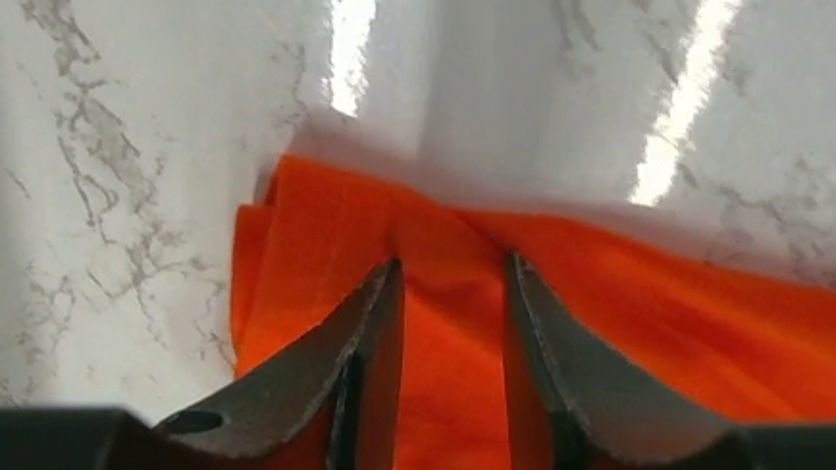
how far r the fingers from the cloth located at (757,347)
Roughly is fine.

Approximately 0.07 meters

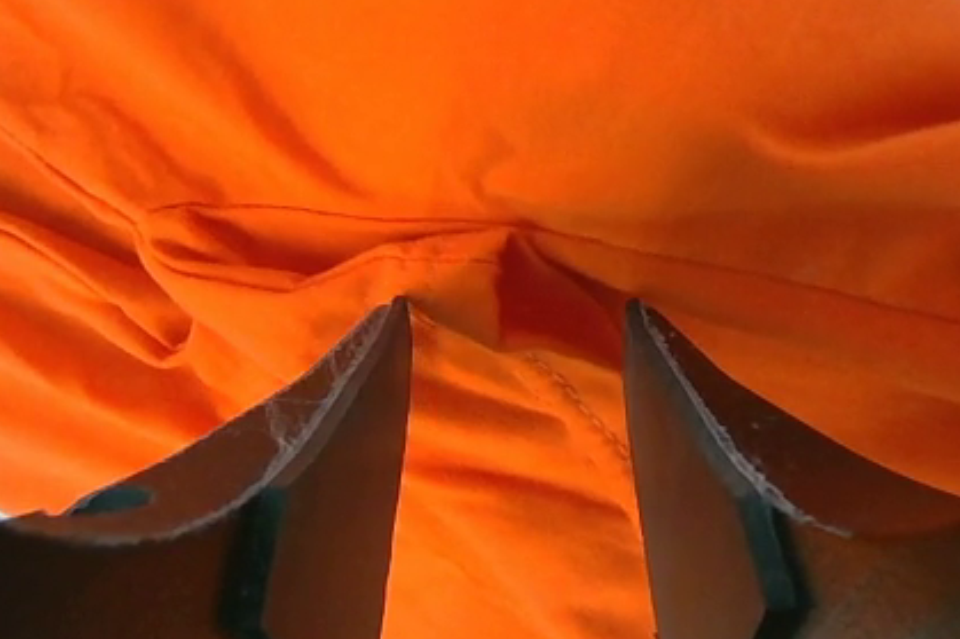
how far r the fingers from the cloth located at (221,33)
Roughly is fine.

Approximately 0.07 meters

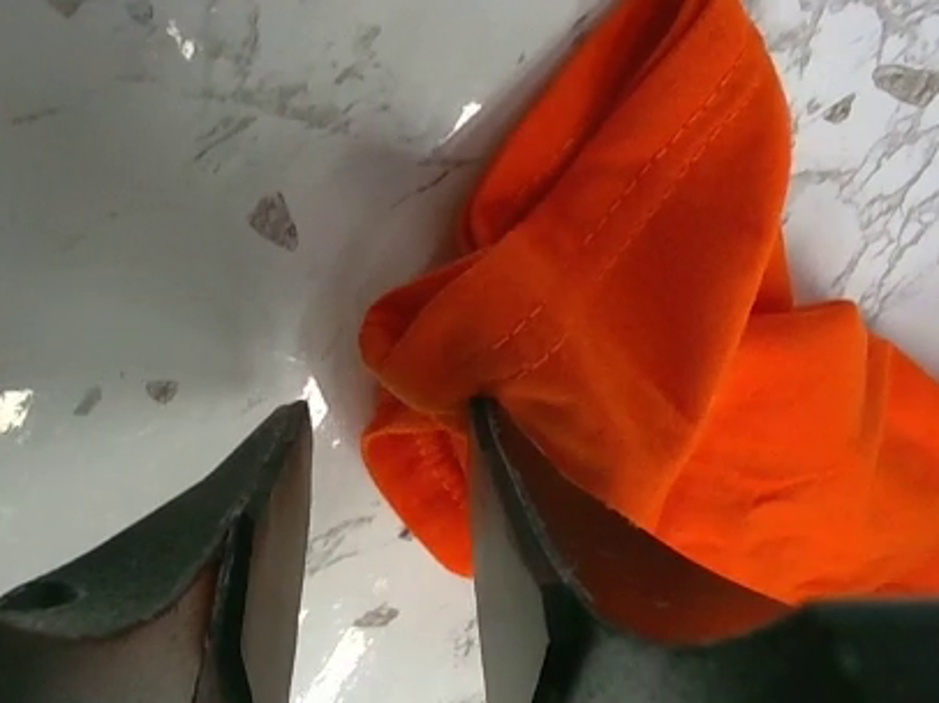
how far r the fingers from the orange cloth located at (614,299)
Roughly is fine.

Approximately 0.05 meters

